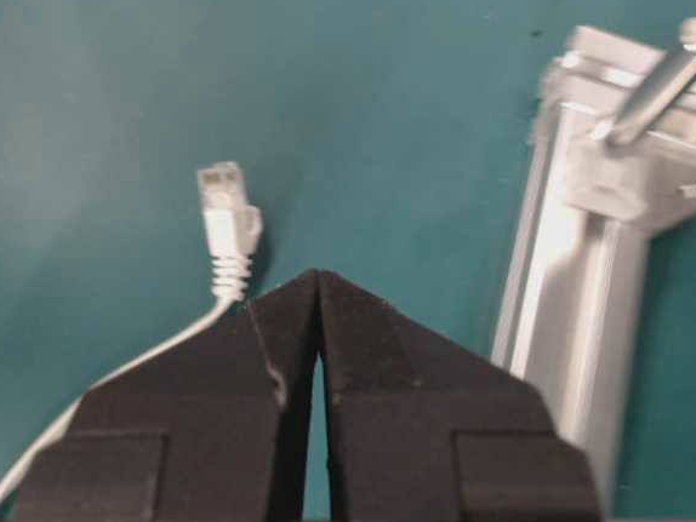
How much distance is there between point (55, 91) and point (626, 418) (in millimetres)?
197

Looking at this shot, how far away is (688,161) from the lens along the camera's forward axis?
239 mm

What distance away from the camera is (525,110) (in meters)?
0.258

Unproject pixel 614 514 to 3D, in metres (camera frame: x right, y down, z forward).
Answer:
(0.076, 0.072, 0.225)

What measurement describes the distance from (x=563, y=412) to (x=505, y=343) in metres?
0.025

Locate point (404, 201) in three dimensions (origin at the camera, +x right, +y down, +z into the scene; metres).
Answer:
(0.017, -0.018, 0.243)

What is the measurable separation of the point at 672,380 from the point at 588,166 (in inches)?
2.80

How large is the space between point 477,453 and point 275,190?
0.169m

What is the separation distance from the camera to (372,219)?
23.9cm

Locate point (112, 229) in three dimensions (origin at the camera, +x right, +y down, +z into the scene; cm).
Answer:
(-6.9, -0.9, 22.8)

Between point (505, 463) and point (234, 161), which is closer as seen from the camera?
point (505, 463)

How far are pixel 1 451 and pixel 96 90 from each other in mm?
109

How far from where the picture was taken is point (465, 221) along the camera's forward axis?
24.3 cm

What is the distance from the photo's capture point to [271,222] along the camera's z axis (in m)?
0.235

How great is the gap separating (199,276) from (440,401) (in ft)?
0.502

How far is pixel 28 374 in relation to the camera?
8.41 inches

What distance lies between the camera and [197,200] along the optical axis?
0.768ft

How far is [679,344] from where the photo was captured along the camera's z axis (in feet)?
0.798

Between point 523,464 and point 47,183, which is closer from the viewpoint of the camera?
point 523,464

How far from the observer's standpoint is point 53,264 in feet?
0.732
